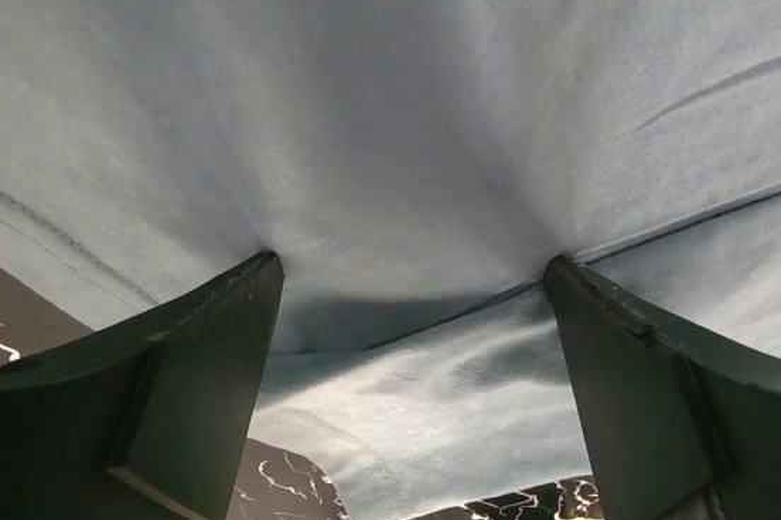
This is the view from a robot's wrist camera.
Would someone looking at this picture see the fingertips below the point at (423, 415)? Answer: No.
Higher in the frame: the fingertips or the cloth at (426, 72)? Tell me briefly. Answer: In the frame, the cloth at (426, 72) appears higher than the fingertips.
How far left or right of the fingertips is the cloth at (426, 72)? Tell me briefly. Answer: Best guess: 0.3 cm to the right.
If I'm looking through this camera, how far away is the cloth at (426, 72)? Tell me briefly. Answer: Somewhere near 10.8 cm.
